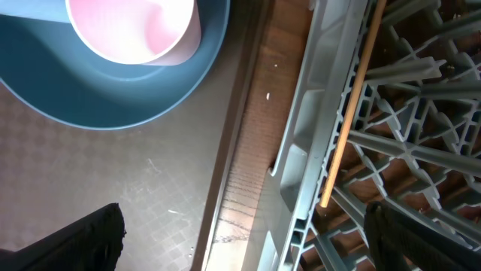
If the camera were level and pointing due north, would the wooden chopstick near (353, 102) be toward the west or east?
East
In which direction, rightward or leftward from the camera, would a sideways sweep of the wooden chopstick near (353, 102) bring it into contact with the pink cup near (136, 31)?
Leftward
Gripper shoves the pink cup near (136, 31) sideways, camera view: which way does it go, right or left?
Left
